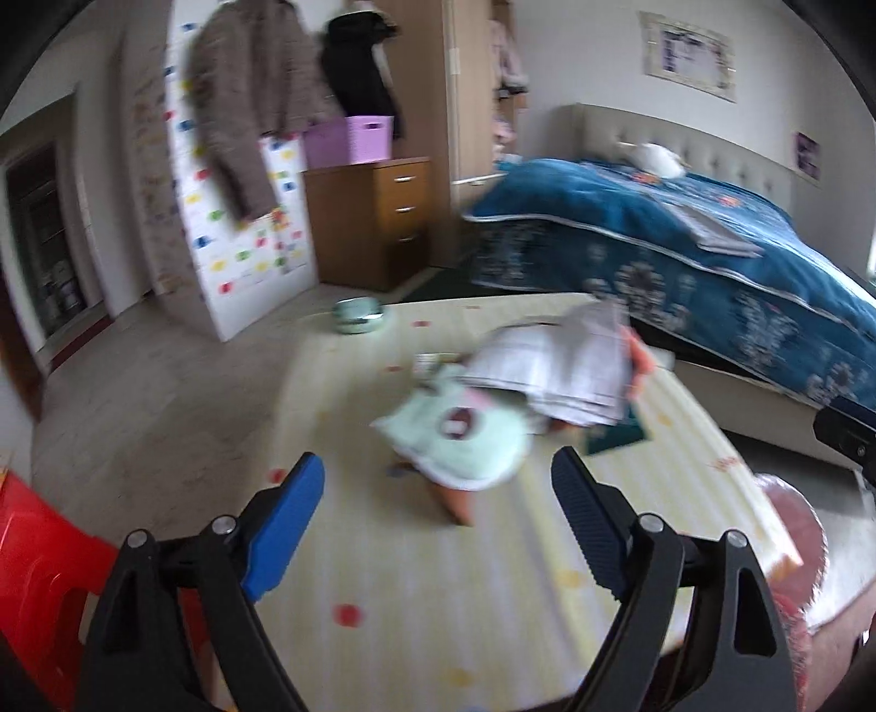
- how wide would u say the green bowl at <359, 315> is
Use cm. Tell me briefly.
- Measured across, the green bowl at <359, 315> comes to 6.6 cm.
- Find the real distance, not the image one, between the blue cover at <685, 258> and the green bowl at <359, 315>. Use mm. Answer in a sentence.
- The actual distance between the blue cover at <685, 258> and the green bowl at <359, 315> is close to 534 mm.
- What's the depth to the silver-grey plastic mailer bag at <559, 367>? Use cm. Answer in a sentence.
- Relative to the camera, the silver-grey plastic mailer bag at <559, 367> sits at a depth of 24.6 cm.
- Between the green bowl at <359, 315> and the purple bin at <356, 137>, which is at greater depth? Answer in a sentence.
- In terms of distance to the camera, between the green bowl at <359, 315> and the purple bin at <356, 137> the larger belongs to the purple bin.
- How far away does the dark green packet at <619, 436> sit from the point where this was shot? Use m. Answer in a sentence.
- The dark green packet at <619, 436> sits 0.238 m from the camera.
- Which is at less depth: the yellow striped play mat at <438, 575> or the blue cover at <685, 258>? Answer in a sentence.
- Comparing the yellow striped play mat at <438, 575> and the blue cover at <685, 258>, the smaller distance from the camera belongs to the yellow striped play mat.
